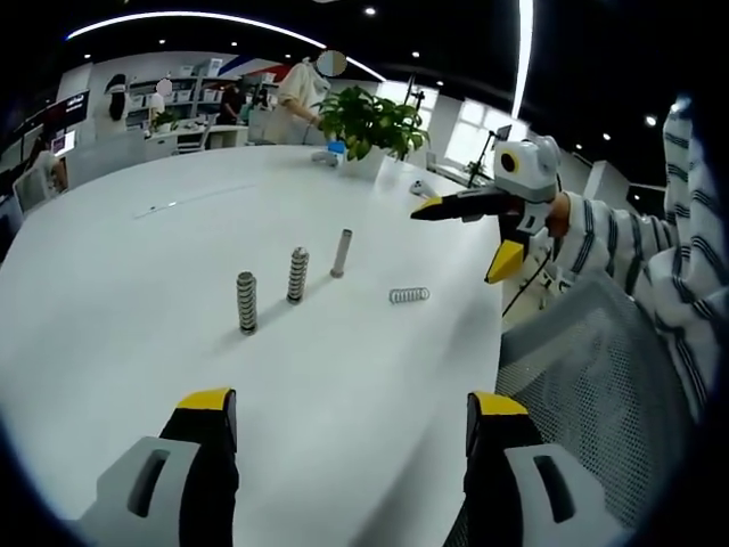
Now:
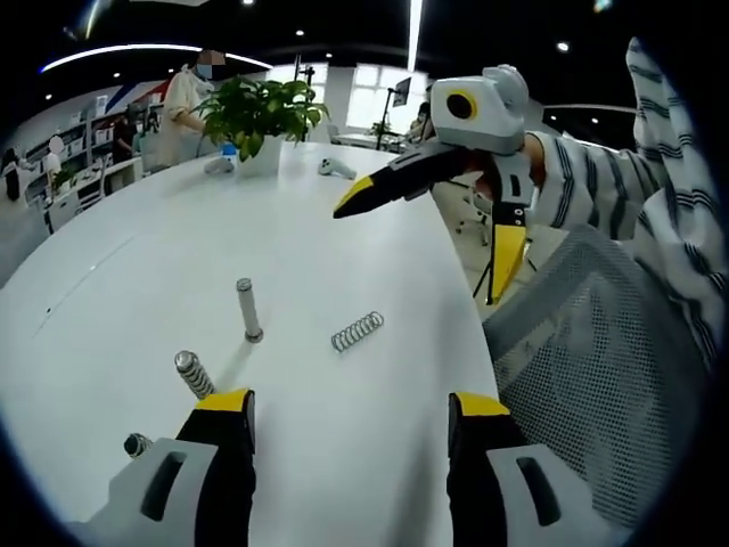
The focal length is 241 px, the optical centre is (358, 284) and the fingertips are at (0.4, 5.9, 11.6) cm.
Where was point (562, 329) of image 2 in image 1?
[559, 352]
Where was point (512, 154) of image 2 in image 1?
[538, 203]
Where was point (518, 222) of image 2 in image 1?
[520, 241]
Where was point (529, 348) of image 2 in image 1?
[530, 362]
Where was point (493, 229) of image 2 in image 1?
[502, 243]
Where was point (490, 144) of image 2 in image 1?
[524, 193]
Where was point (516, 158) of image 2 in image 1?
[540, 206]
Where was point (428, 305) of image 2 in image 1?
[464, 303]
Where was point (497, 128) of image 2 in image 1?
[529, 182]
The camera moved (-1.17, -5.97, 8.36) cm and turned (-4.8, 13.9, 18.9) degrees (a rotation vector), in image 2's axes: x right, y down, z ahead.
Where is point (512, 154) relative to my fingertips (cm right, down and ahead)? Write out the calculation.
In image 1: (538, 203)
Lens distortion: too large to triangulate
Estimated depth ≈ 14.5 cm
Right of the camera ≈ 12.5 cm
Down from the camera ≈ -10.6 cm
From the fingertips = (right, down, depth) − fingertips = (12.5, -10.6, 14.5) − (0.4, 5.9, 11.6) = (12.1, -16.5, 2.9) cm
Would the fingertips close on that exact spot? no
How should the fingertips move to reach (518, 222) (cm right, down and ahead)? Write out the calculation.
In image 1: (520, 241)
Lens distortion: too large to triangulate
Estimated depth ≈ 12.4 cm
Right of the camera ≈ 10.1 cm
Down from the camera ≈ -3.9 cm
From the fingertips = (right, down, depth) − fingertips = (10.1, -3.9, 12.4) − (0.4, 5.9, 11.6) = (9.7, -9.8, 0.8) cm
Would the fingertips close on that exact spot? no
